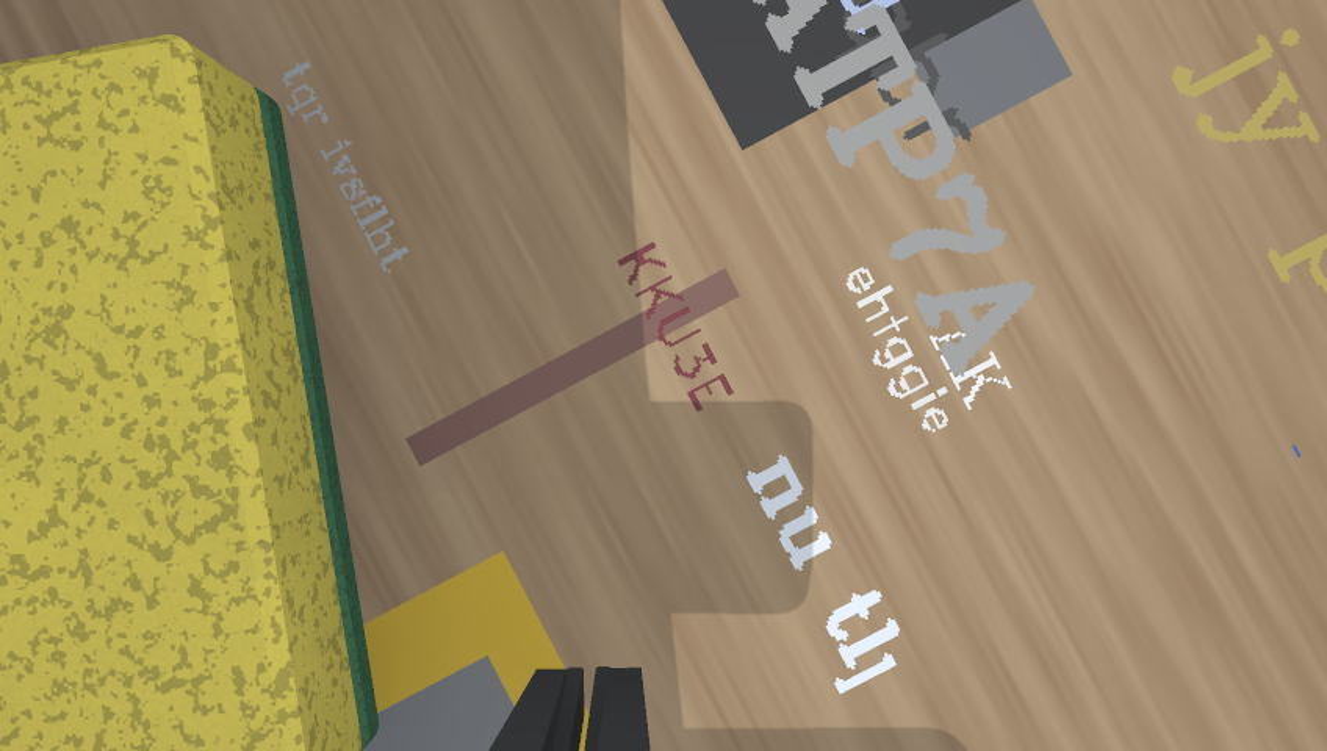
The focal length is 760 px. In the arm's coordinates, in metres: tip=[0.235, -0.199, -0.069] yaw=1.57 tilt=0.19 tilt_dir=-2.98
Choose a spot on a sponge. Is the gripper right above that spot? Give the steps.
Sponge: pixel (165, 423)
Where the gripper would land: (609, 623)
Gap right in the image ~ -0.059 m
Gap up in the image ~ 0.037 m
Image right, in the arm's axes = (cos(yaw), sin(yaw)) = (cos(1.57), sin(1.57)) = (0.001, 1.000)
Image up, in the arm's axes = (-sin(yaw), cos(yaw)) = (-1.000, 0.001)
Move = gap right * image right + gap up * image up = -0.059 * (0.001, 1.000) + 0.037 * (-1.000, 0.001) = (-0.037, -0.059) m
Target = tip + move = (0.235, -0.199) + (-0.037, -0.059) = (0.198, -0.258) m
Length of the move = sqrt((-0.037)**2 + (-0.059)**2) = 0.070 m
Lined up (within 0.02 m)? 0.070 >= 0.02, so no
